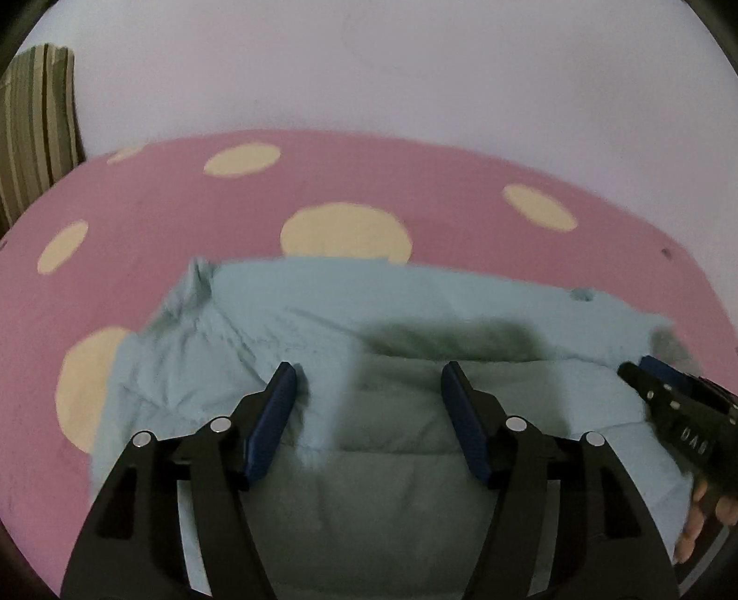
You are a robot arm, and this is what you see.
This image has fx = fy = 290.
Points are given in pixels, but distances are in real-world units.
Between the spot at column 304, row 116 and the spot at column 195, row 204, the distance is 0.267 meters.
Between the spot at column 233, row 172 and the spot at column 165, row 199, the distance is 0.091 meters.
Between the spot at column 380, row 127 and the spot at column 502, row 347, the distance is 0.411 meters.
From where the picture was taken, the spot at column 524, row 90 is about 0.324 meters away.
